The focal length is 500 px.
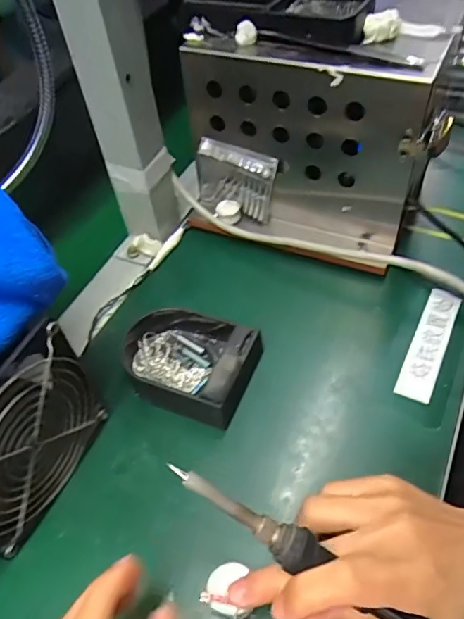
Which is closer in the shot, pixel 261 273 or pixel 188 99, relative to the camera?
pixel 188 99

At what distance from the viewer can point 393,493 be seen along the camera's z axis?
0.277 meters

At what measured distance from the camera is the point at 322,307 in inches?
18.45

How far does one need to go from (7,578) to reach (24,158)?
0.334 metres

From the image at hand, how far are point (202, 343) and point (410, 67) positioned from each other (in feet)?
0.833

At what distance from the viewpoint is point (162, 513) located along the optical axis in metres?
0.332

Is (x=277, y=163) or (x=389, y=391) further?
(x=277, y=163)

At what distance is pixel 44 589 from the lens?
31.2cm

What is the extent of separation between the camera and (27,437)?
0.299 meters

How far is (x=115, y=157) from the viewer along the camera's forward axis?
439 millimetres

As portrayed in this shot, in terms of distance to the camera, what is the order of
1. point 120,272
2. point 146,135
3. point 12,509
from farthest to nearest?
point 120,272 > point 146,135 > point 12,509

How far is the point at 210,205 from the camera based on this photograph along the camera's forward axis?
1.671 feet

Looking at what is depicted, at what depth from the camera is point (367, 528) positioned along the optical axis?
0.866 feet

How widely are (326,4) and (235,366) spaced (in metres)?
0.309

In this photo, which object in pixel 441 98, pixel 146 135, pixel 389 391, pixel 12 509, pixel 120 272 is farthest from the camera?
pixel 441 98

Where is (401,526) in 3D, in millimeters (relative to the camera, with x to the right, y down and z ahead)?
(87, 111, 252)

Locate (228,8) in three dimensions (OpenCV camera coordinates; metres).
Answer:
(-0.003, -0.239, 0.407)

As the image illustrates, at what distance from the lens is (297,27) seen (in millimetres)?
381

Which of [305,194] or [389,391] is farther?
[305,194]

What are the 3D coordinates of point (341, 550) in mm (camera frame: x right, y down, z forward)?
(57, 125, 257)

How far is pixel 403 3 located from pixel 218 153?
43.7cm

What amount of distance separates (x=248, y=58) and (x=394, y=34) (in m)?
0.112

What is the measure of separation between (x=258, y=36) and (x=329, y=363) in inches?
10.36
